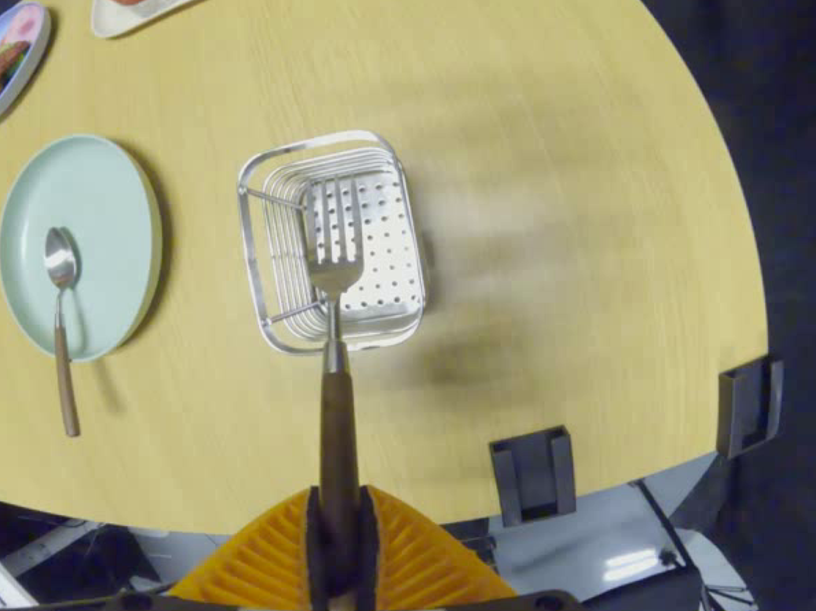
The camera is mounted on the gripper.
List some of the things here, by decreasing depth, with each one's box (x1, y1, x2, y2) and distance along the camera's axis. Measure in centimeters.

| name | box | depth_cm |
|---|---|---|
| spoon | [44, 227, 80, 437] | 31.9 |
| black plastic bracket | [491, 427, 576, 526] | 25.4 |

